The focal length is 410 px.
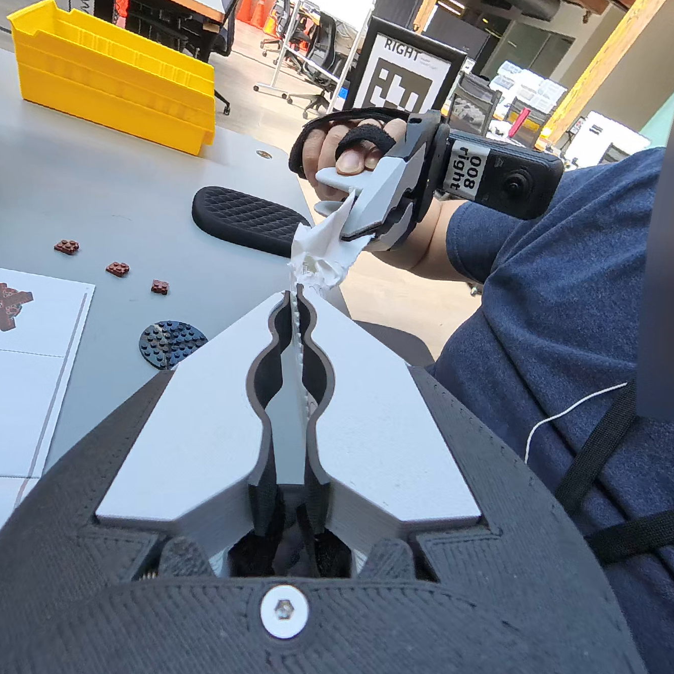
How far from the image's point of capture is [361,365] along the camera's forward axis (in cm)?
9.8

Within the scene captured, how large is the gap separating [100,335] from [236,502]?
1.076 ft

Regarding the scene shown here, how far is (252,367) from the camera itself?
0.312ft

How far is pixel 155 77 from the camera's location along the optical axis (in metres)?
0.58

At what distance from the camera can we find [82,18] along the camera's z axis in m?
0.65

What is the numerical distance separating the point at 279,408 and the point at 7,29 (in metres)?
3.98

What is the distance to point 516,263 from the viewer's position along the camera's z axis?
15.53 inches

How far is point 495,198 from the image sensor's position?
1.045 feet

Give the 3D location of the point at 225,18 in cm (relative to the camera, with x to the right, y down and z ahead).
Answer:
(-44.4, -125.9, 154.4)

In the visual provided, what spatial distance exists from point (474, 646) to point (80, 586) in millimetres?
52

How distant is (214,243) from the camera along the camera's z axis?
0.52 metres

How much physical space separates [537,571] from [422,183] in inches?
11.03

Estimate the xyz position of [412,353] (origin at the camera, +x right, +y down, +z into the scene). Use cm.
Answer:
(12.4, 2.7, 70.2)

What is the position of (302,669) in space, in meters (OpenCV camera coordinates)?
(-0.004, 0.037, 0.046)

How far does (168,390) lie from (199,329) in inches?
12.71

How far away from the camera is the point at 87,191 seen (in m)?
0.47

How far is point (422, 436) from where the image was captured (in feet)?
0.27

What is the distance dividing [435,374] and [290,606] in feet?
1.31
